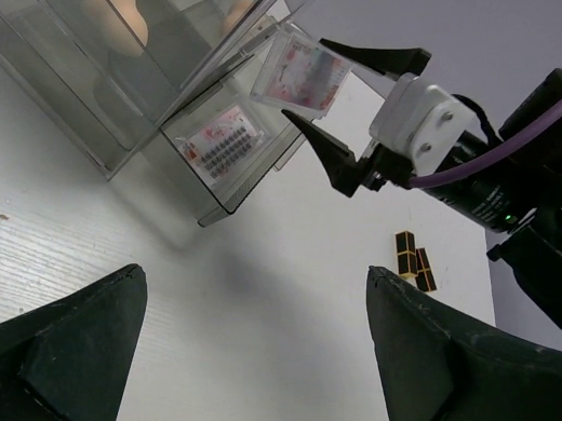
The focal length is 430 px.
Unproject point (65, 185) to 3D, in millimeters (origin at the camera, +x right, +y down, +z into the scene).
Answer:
(-203, -24, 392)

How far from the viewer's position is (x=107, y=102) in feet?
1.157

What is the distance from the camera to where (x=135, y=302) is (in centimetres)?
13.6

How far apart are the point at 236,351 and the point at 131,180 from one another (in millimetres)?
212

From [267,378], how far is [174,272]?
0.517ft

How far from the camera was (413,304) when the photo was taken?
103 millimetres

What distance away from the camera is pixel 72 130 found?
0.401m

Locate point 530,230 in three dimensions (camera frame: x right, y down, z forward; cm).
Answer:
(17.3, 1.4, 29.6)

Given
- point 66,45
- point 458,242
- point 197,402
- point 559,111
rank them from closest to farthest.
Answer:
point 559,111 → point 66,45 → point 197,402 → point 458,242

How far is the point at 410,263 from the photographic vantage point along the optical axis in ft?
2.234

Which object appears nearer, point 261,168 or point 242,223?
point 261,168

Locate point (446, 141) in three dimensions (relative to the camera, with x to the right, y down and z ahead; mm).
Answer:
(99, -41, 257)

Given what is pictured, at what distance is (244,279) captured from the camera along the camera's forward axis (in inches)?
19.20

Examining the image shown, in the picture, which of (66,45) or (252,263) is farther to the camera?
(252,263)

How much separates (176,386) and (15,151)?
0.861 feet

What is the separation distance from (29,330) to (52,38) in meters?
0.332

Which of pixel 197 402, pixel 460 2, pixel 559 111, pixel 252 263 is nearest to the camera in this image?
pixel 559 111

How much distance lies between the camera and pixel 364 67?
34.1cm

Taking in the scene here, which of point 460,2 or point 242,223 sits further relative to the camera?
point 460,2

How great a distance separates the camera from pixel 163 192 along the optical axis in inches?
18.03

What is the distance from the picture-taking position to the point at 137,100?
0.334 metres

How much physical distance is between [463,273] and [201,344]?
58.4 cm

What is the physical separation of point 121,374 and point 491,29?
768 millimetres
